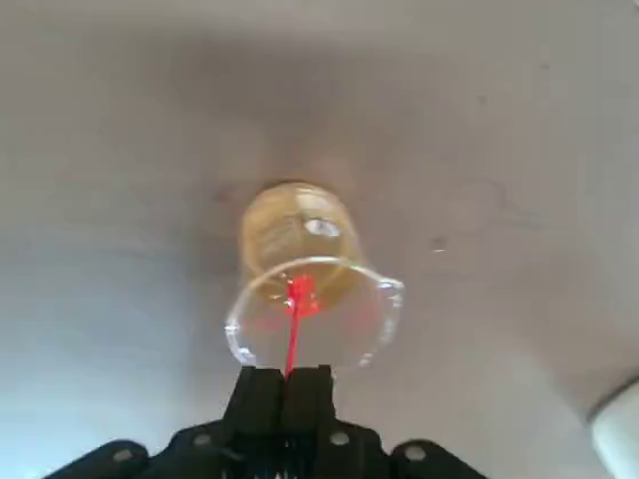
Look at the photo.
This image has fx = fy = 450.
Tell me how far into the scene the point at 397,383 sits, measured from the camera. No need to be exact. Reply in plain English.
The distance between the lens and the point at 397,383 is 15 inches.
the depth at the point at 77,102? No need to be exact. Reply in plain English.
Along the camera's viewing axis, the point at 77,102 is 9 inches out.
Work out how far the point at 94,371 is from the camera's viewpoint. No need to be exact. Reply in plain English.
The point at 94,371 lies at roughly 13 inches from the camera.
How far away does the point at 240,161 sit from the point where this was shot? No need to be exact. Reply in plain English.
The distance between the lens and the point at 240,161 is 10 inches.
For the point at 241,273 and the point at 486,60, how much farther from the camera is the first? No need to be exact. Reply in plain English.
The point at 241,273 is farther from the camera than the point at 486,60 by 2 inches.
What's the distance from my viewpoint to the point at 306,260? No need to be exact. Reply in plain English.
The point at 306,260 is at a depth of 7 inches.
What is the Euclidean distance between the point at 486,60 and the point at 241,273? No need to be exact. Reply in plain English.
The distance of the point at 486,60 from the point at 241,273 is about 8 inches.
